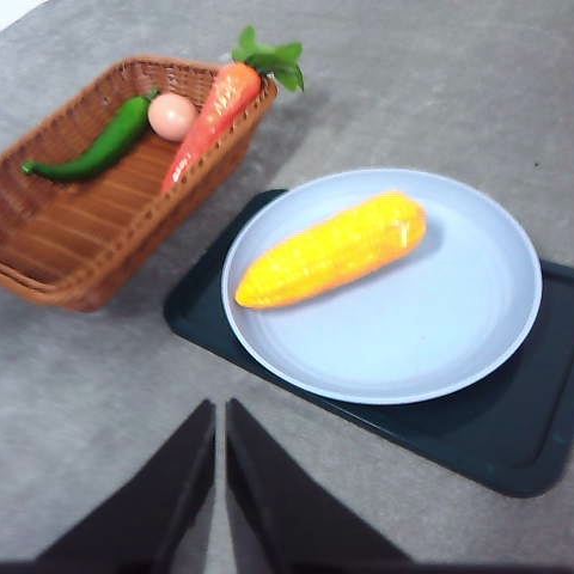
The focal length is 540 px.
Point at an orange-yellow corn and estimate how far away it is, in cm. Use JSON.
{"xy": [331, 251], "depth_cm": 35.1}
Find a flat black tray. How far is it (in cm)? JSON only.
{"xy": [531, 417], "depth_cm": 29.9}
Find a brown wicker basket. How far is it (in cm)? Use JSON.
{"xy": [84, 197], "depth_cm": 50.9}
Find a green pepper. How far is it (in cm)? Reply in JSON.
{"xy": [98, 146], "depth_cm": 51.4}
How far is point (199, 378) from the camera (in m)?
0.364
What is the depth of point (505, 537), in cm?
26.6
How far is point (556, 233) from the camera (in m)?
0.381
